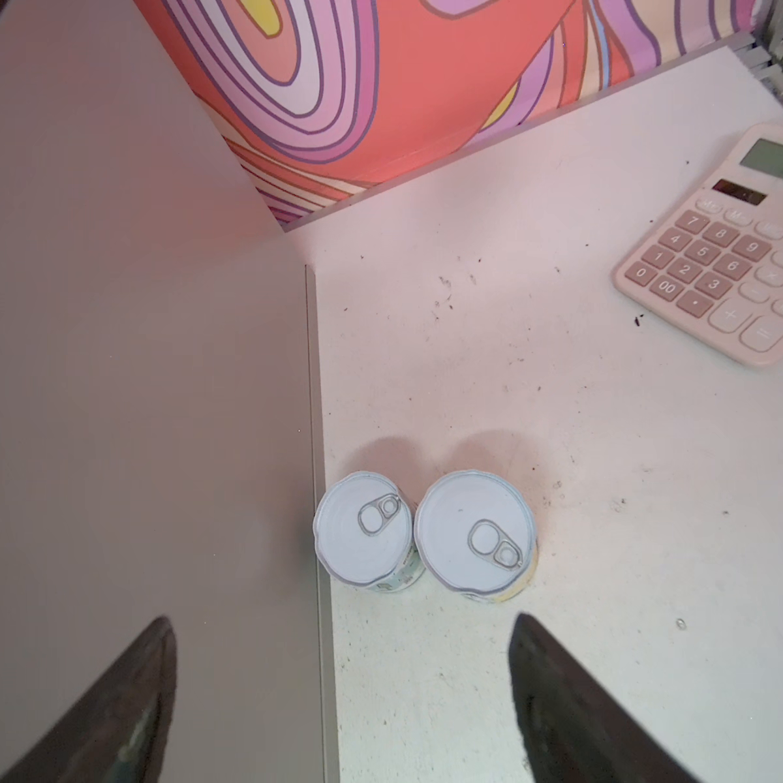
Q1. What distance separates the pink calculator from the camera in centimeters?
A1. ~31.2 centimeters

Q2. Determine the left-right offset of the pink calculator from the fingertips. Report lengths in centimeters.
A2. 31.9 centimeters right

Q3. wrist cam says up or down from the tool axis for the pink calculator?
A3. up

